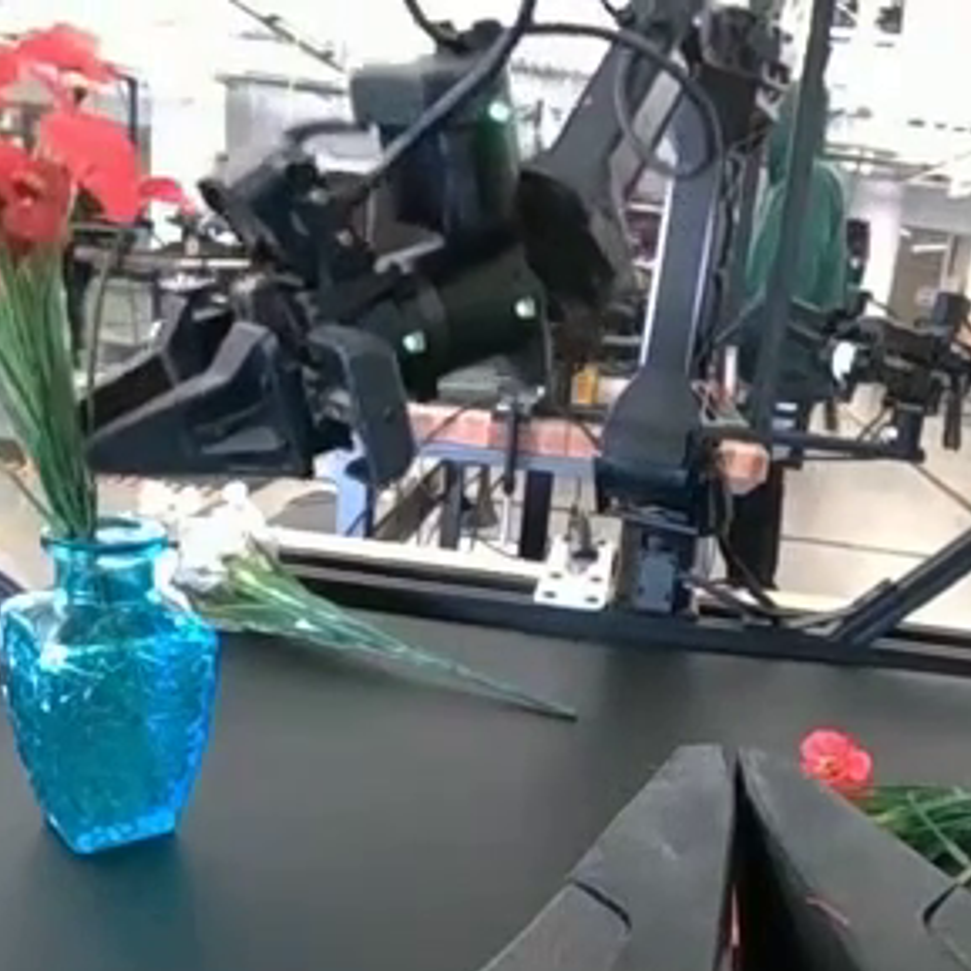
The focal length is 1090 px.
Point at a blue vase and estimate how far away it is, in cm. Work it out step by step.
Position in the image: (105, 650)
Edges: (79, 543), (152, 836)
Apparent size = √((152 − 79)² + (836 − 543)²) = 302 px
Actual size ≈ 12.5 cm
Distance from the camera = focal length × actual size / apparent size = 1090 × 12.5 / 302 = 45.1 cm
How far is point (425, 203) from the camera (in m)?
0.45
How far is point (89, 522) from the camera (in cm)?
41.1
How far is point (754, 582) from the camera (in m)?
0.80
